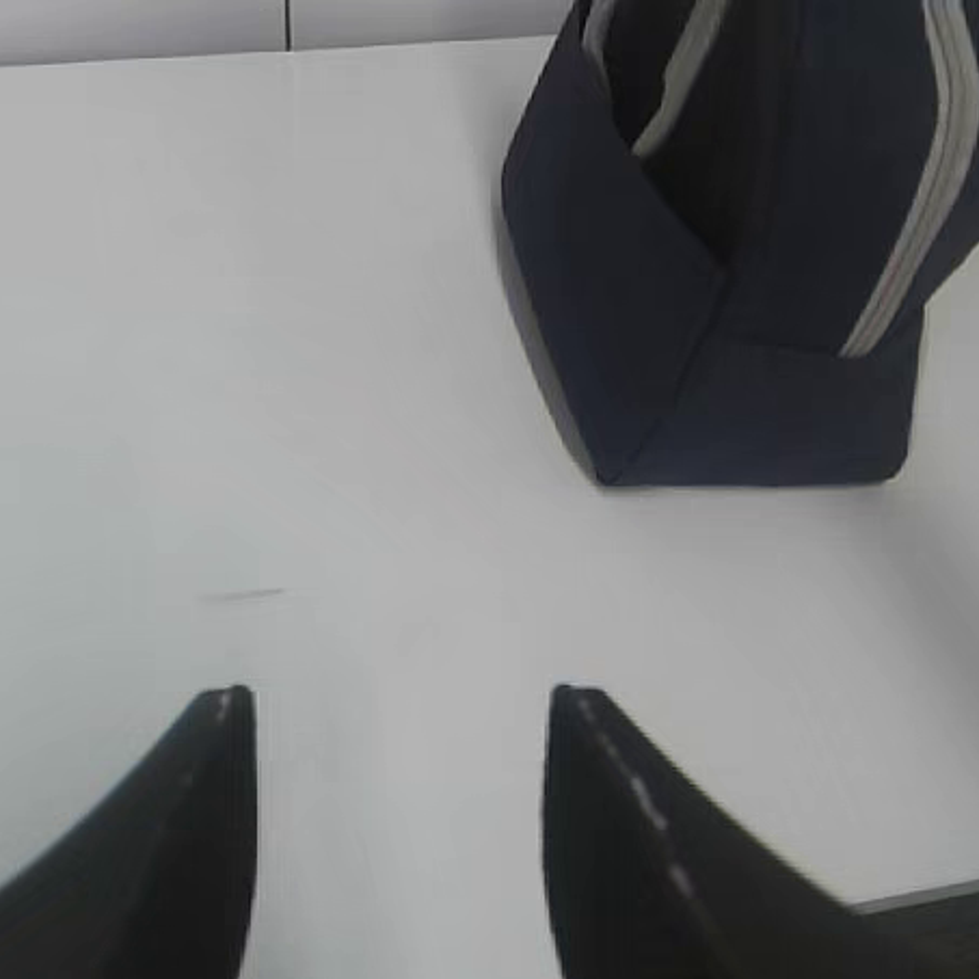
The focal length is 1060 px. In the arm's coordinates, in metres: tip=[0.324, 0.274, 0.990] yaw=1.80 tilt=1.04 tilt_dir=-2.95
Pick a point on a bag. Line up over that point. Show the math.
Bag: at (748, 182)
Where the gripper would land: below the image
Error right in the image ≈ 0.132 m
Error up in the image ≈ 0.258 m
Image right, in the arm's axes = (cos(yaw), sin(yaw)) = (cos(1.80), sin(1.80)) = (-0.227, 0.974)
Image up, in the arm's axes = (-sin(yaw), cos(yaw)) = (-0.974, -0.227)
Move = error right × image right + error up × image up = 0.132 × (-0.227, 0.974) + 0.258 × (-0.974, -0.227) = (-0.281, 0.070) m
Goal = tip + move = (0.324, 0.274) + (-0.281, 0.070) = (0.043, 0.344) m
Length of the move = √((-0.281)² + 0.070²) = 0.290 m
Already lined up (within 0.02 m)? 0.290 ≥ 0.02, so no
